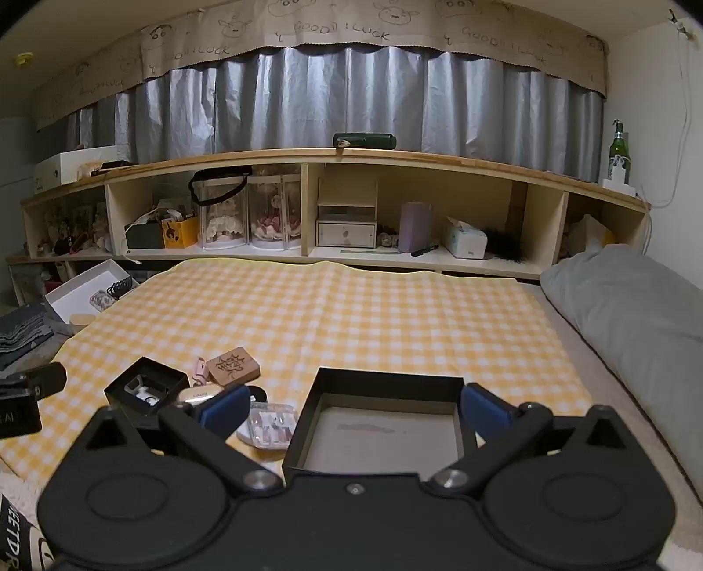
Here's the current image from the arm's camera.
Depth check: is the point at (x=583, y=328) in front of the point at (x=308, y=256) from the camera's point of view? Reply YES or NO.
YES.
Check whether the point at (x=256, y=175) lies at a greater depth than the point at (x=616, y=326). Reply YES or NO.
YES.
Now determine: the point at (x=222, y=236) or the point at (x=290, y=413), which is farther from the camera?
The point at (x=222, y=236).
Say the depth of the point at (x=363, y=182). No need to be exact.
88 centimetres.
